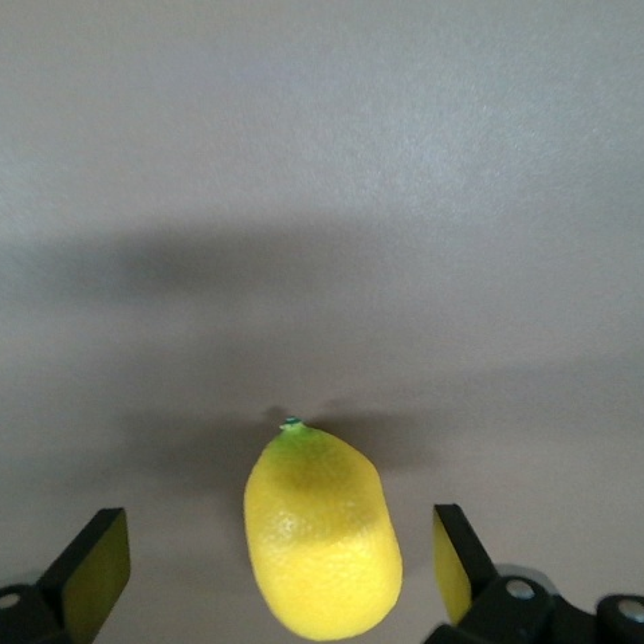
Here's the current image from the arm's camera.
[request] Robot, how far forward along the gripper's axis is the lemon near column 326, row 560 from your fingertips, in mm? Tell me briefly.
[reply] Roughly 18mm ahead of the tips.
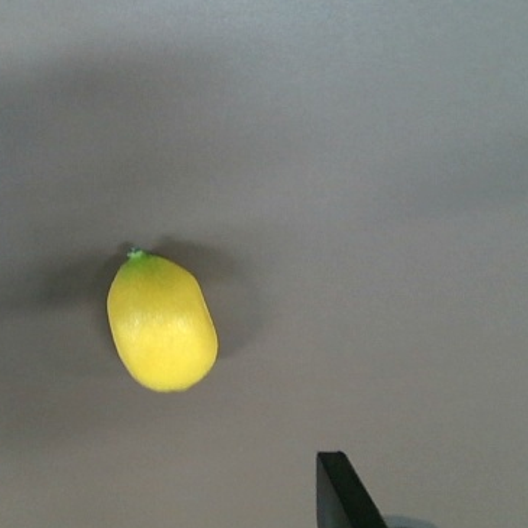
[request] Robot, how far forward along the gripper's axis is the lemon from your fingertips, in mm? Tell me briefly.
[reply] Roughly 152mm ahead of the tips.
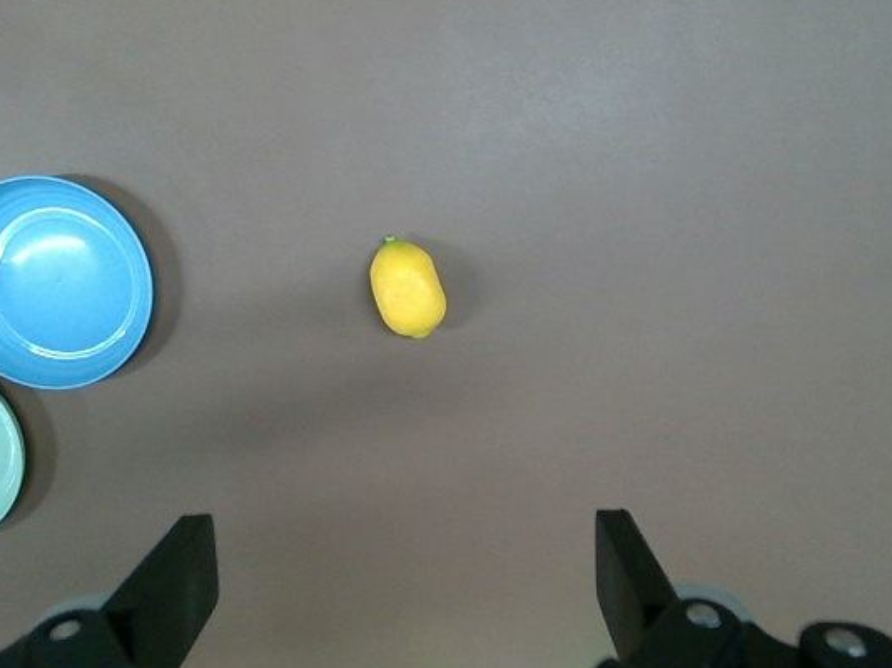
[request] Robot, how far forward along the gripper's axis is the lemon from your fingertips, in mm? Tell me briefly.
[reply] Roughly 383mm ahead of the tips.
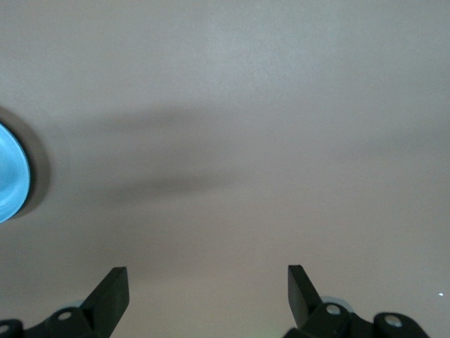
[request] Robot, how far forward along the gripper's axis is the blue plate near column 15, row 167 from your fingertips, in mm? Tell me briefly.
[reply] Roughly 263mm ahead of the tips.
